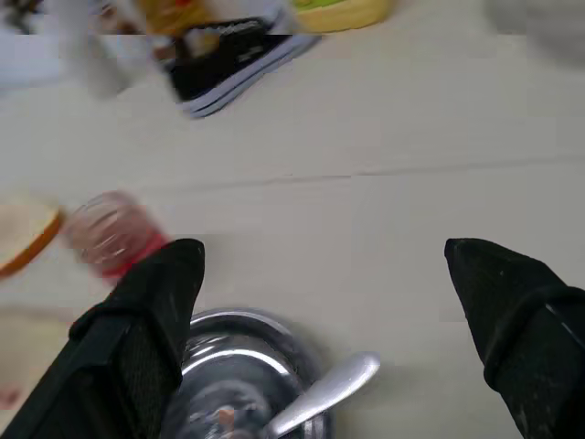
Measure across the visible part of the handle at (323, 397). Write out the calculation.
Physical size: about 1.3 cm
Edge pixels: (313, 385), (331, 406)
Apparent size = sqrt((331 - 313)^2 + (406 - 385)^2) = 28 px
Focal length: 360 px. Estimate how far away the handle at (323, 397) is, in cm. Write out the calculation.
Depth = focal length * physical size / apparent size = 360 * 1.3 / 28 = 16.7 cm
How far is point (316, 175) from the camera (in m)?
0.343
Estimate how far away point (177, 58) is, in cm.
46.8
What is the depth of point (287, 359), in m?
0.209
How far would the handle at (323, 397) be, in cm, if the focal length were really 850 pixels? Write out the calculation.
Depth = focal length * physical size / apparent size = 850 * 1.3 / 28 = 39.5 cm
